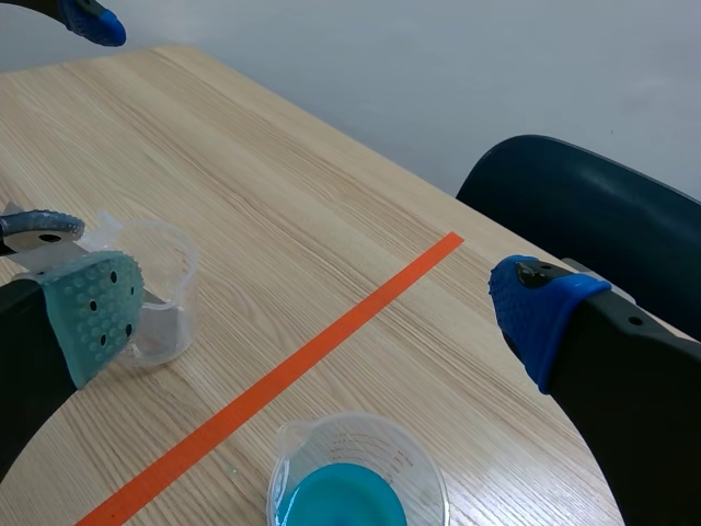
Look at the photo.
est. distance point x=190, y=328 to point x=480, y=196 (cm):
44.0
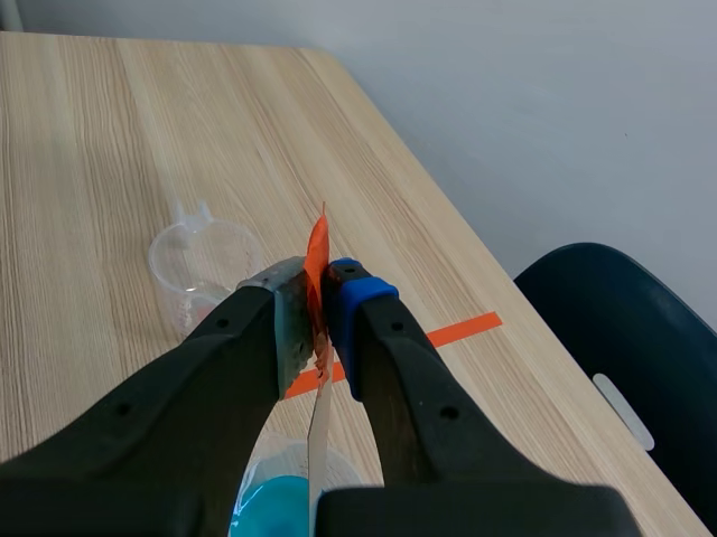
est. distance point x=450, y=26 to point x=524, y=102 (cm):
21.8
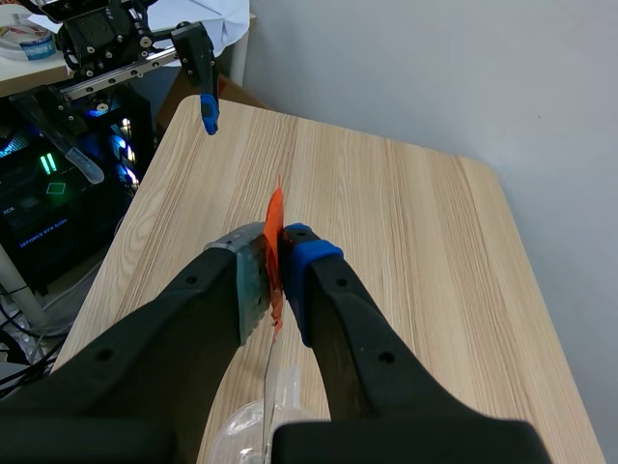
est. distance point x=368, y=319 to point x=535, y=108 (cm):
70.9
